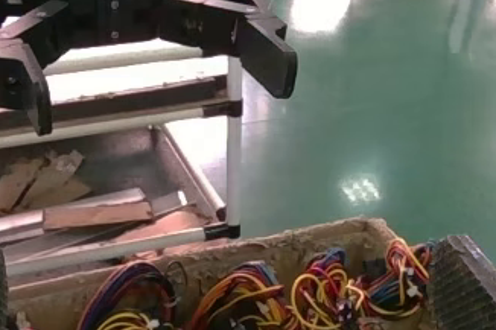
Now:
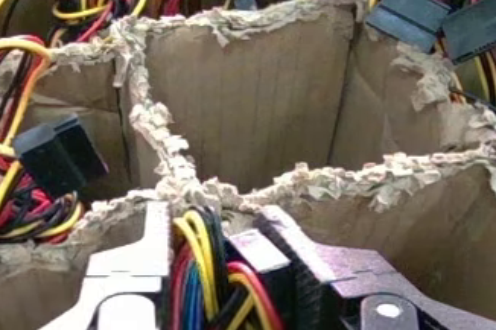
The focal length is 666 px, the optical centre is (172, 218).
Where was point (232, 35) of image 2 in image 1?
out of view
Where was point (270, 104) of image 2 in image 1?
out of view
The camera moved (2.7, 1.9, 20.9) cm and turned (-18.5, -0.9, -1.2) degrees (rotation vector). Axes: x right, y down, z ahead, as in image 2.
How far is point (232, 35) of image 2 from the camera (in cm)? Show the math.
Same point in image 1: out of view, so can't triangulate
Depth ≈ 23.0 cm
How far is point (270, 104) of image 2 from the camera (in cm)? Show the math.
Same point in image 1: out of view, so can't triangulate
Depth ≈ 25.8 cm
